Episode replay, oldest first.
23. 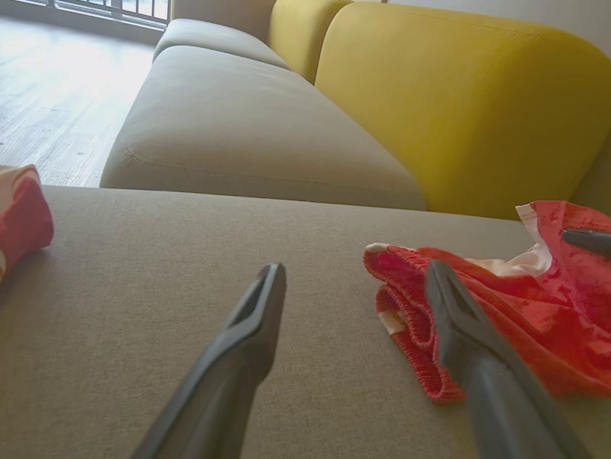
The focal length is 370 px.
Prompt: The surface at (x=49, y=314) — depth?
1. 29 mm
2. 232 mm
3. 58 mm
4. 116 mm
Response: 2. 232 mm

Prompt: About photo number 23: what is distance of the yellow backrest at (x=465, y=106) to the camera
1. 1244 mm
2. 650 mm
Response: 2. 650 mm

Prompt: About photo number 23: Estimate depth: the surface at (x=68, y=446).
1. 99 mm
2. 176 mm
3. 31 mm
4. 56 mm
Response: 2. 176 mm

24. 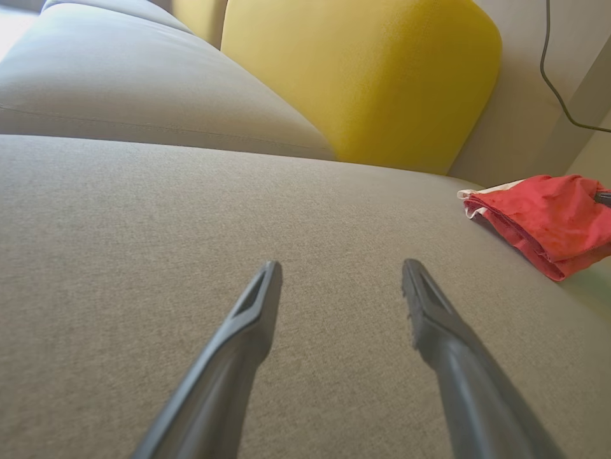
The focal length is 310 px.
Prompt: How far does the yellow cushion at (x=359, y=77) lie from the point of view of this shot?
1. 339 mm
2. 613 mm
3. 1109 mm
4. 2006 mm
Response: 2. 613 mm

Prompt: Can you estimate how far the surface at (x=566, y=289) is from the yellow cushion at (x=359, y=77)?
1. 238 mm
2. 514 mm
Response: 2. 514 mm

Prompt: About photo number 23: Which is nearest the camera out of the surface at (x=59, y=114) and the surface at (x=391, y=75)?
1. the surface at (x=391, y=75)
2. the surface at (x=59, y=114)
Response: 1. the surface at (x=391, y=75)

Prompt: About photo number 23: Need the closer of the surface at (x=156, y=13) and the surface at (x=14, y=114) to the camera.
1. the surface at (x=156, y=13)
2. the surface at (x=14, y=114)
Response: 2. the surface at (x=14, y=114)

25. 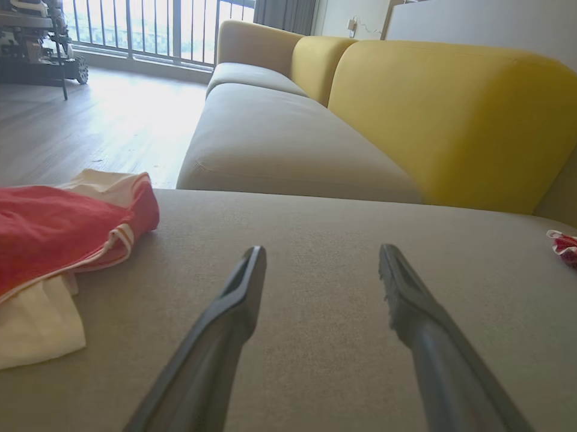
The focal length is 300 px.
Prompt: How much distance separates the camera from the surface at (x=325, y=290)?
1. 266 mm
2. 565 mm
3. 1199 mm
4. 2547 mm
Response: 1. 266 mm

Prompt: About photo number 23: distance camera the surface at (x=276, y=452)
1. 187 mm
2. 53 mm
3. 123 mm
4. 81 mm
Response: 1. 187 mm

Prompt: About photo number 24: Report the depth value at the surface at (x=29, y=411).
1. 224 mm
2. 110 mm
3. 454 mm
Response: 2. 110 mm

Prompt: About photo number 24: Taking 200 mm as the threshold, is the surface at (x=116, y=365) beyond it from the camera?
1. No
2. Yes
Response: 1. No

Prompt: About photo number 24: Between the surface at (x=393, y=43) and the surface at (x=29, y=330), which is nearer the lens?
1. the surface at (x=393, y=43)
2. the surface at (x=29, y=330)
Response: 2. the surface at (x=29, y=330)

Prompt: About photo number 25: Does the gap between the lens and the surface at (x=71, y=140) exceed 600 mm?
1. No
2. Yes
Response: 2. Yes

